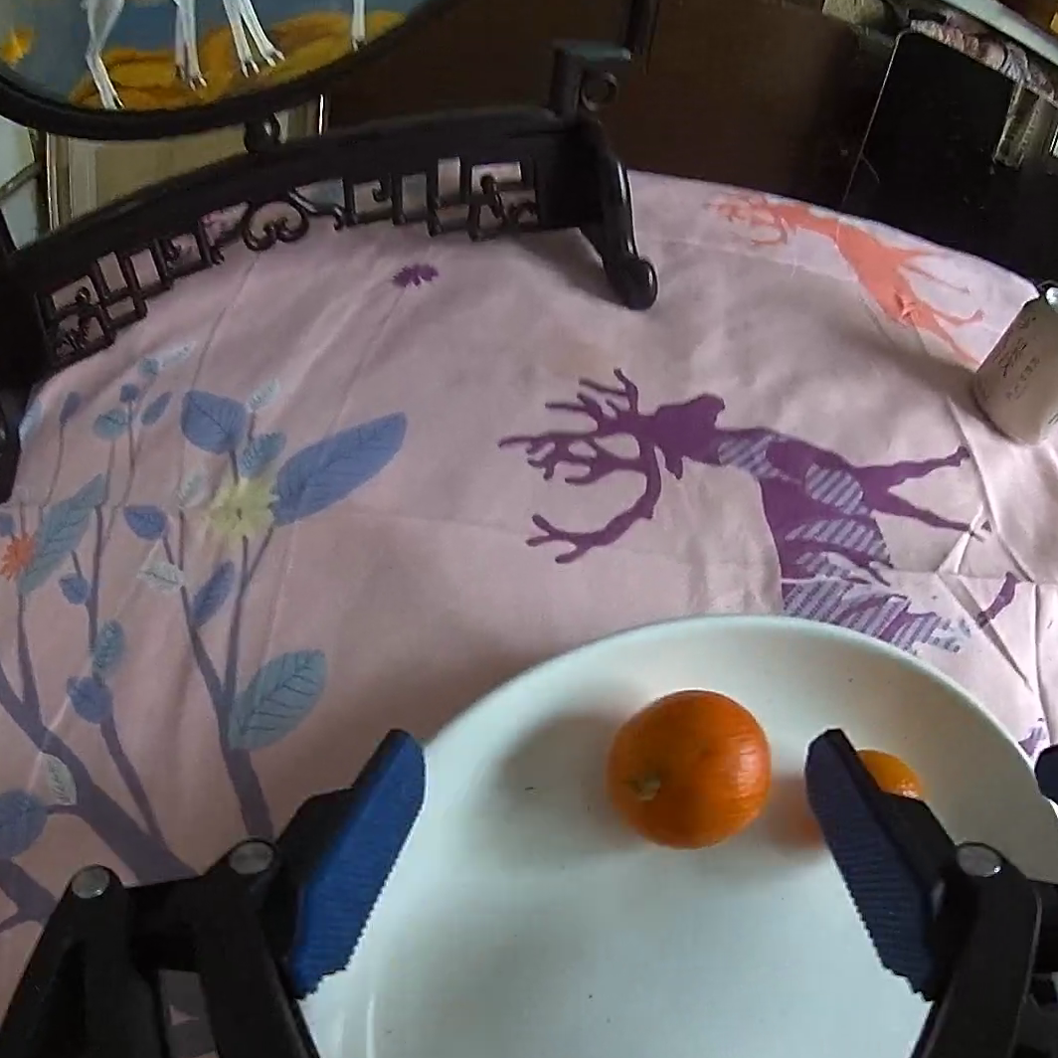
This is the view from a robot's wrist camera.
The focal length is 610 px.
In reality, the larger orange is 4.6 cm wide.
The scene depth at the larger orange is 15.4 cm.
